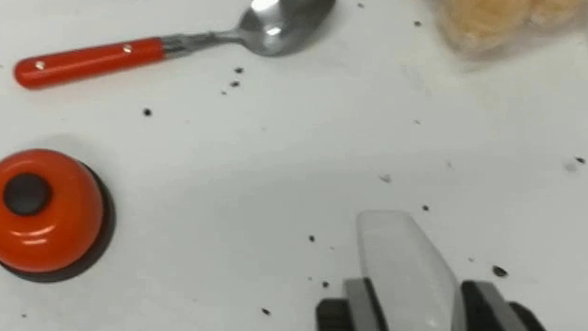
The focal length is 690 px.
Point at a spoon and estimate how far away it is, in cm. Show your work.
Pixel: (286, 11)
Endpoints: (50, 85), (332, 6)
Size in pixels = √((332 - 50)² + (85 - 6)²) = 293 px
Actual size ≈ 16.9 cm
Distance = focal length × actual size / size in pixels = 690 × 16.9 / 293 = 39.8 cm
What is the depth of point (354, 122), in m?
0.404
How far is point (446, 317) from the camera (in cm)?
16.6
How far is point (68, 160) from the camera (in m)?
0.356
